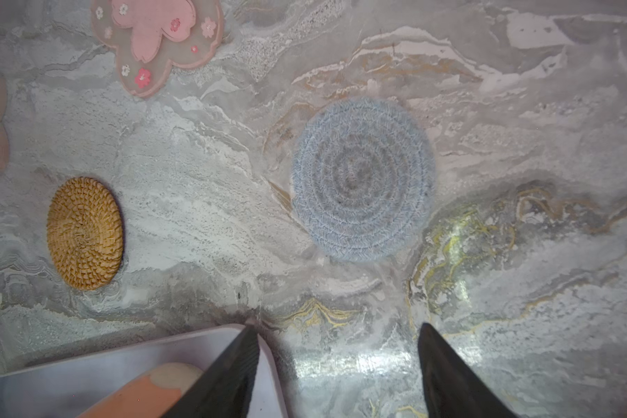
The end effector points straight at the pink flower coaster at (161, 33) after shifting one hundred fifty-nine millimetres left and one hundred twenty-two millimetres up.
The TCP must translate sideways to align with the grey-blue coaster at (363, 161), by nineteen millimetres right.
For the jaws to point directly at the grey-blue coaster at (363, 161), the camera frame direction is up.
The distance between the lens and the pink flower coaster at (161, 33) is two hundred twelve millimetres.
Moving straight along its axis, the tool tip reaches the level of the grey-blue coaster at (363, 161) after one hundred one millimetres.
